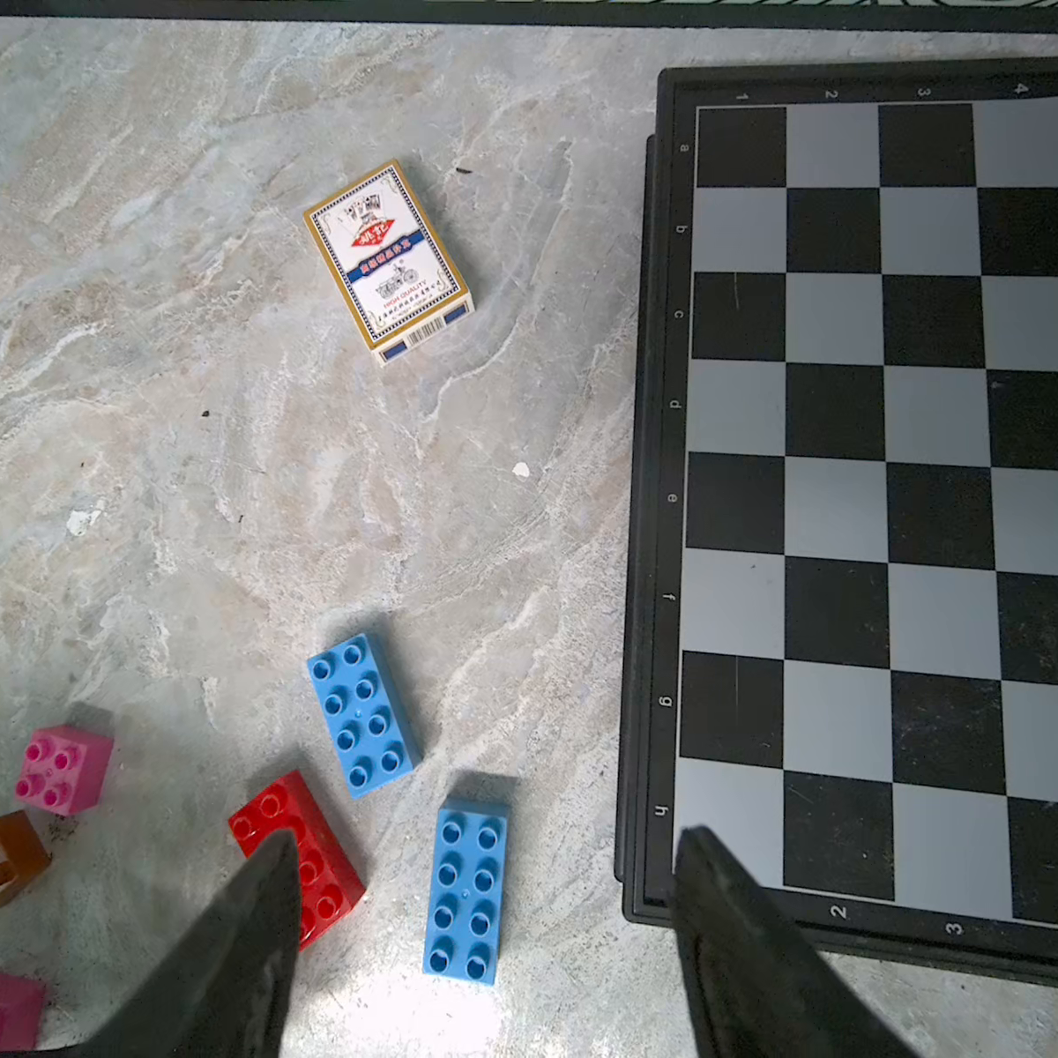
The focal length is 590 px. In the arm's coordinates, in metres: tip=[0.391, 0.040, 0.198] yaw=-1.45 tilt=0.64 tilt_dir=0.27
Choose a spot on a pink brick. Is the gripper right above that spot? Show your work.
Pink brick: pixel (64, 765)
Spot straight below the gripper: (525, 709)
Error right in the picture ≈ -0.223 m
Error up in the picture ≈ -0.028 m
Picture right, in the arm's axes = (cos(yaw), sin(yaw)) = (cos(-1.45), sin(-1.45)) = (0.121, -0.993)
Picture up, in the arm's axes = (-sin(yaw), cos(yaw)) = (0.993, 0.121)
Move = error right × picture right + error up × picture up = -0.223 × (0.121, -0.993) + (-0.028) × (0.993, 0.121) = (-0.055, 0.218) m
Target = tip + move = (0.391, 0.040) + (-0.055, 0.218) = (0.336, 0.258) m
Distance to move = √((-0.055)² + 0.218²) = 0.225 m
Lined up (within 0.02 m)? 0.225 ≥ 0.02, so no
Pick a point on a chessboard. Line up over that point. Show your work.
Chessboard: pixel (869, 696)
Spot straight below the gripper: (525, 709)
Error right in the picture ≈ 0.134 m
Error up in the picture ≈ 0.012 m
Picture right, in the arm's axes = (cos(yaw), sin(yaw)) = (cos(-1.45), sin(-1.45)) = (0.121, -0.993)
Picture up, in the arm's axes = (-sin(yaw), cos(yaw)) = (0.993, 0.121)
Move = error right × picture right + error up × picture up = 0.134 × (0.121, -0.993) + 0.012 × (0.993, 0.121) = (0.028, -0.132) m
Target = tip + move = (0.391, 0.040) + (0.028, -0.132) = (0.419, -0.092) m
Distance to move = √(0.028² + (-0.132)²) = 0.135 m
Lined up to begin with (within 0.02 m)? 0.135 ≥ 0.02, so no
